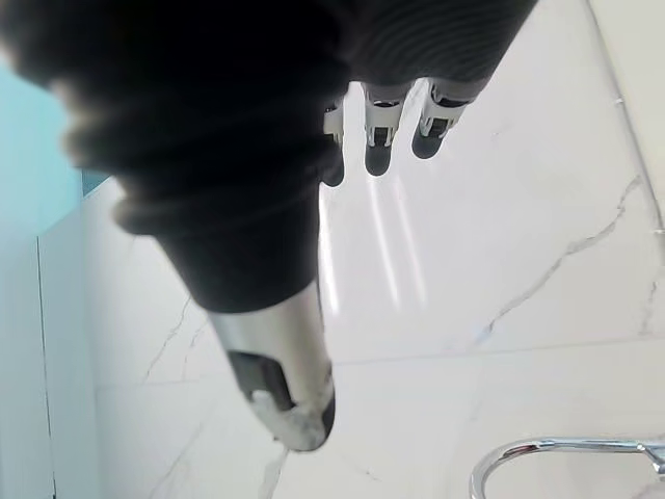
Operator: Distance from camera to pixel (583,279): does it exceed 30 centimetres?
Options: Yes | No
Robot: Yes
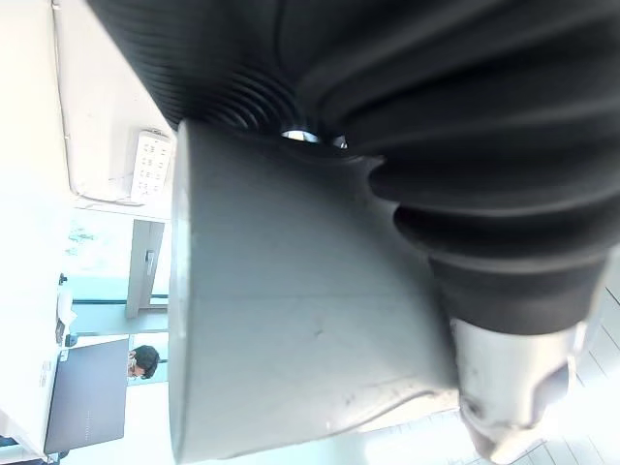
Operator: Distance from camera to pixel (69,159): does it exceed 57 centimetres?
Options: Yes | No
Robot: Yes
